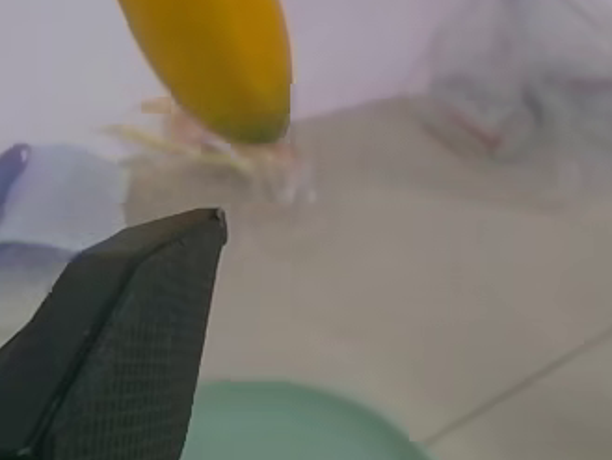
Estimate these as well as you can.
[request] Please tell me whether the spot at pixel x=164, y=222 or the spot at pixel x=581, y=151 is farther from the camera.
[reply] The spot at pixel x=581, y=151 sits farther back.
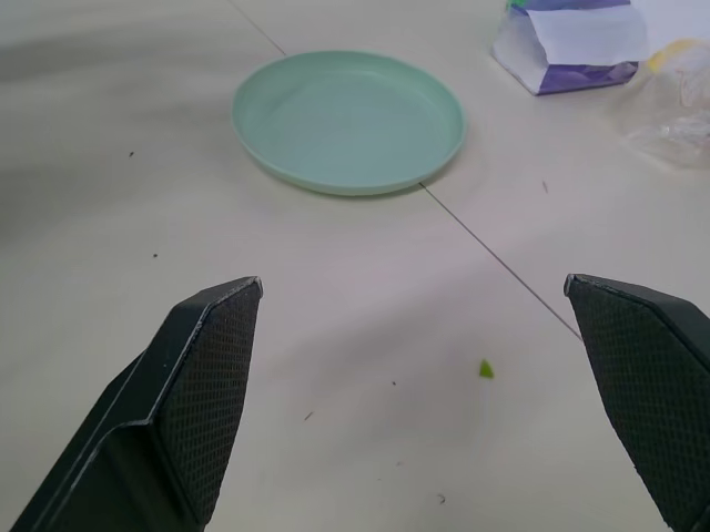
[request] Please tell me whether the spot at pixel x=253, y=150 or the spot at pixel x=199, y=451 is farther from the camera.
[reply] The spot at pixel x=253, y=150 sits farther back.
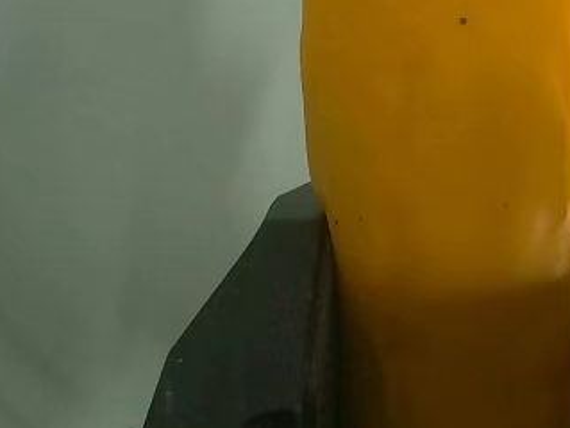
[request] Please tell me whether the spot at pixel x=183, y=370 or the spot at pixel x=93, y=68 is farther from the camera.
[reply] The spot at pixel x=93, y=68 sits farther back.
